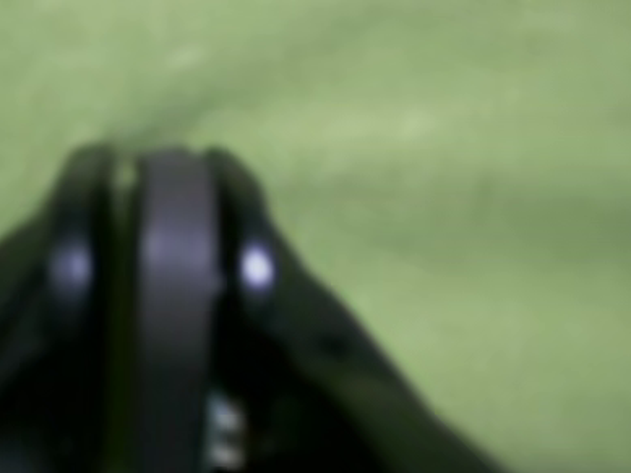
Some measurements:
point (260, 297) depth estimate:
0.092 m
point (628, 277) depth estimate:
0.145 m
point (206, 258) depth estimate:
0.092 m
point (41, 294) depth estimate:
0.090 m
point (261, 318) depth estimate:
0.090 m
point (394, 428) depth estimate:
0.077 m
